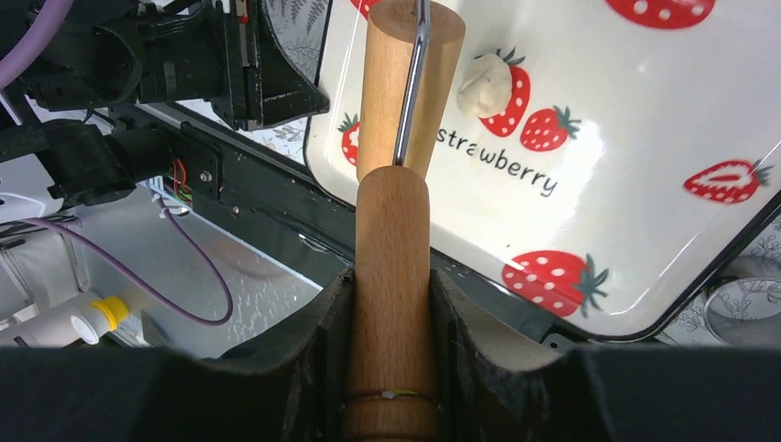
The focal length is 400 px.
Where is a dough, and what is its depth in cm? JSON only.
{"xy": [486, 87], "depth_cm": 30.8}
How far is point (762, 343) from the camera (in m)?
0.297
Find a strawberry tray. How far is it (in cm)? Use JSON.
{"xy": [603, 188], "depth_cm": 30.6}
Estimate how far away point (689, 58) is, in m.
0.251
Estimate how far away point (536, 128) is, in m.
0.310
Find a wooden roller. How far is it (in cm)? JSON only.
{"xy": [380, 57], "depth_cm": 15.8}
